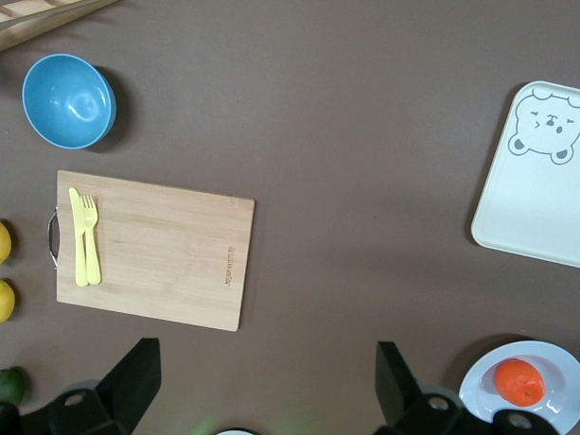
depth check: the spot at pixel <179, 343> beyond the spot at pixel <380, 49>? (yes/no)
Yes

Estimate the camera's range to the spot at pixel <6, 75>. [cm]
59.0 centimetres

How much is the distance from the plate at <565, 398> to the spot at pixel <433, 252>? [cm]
35.6 centimetres

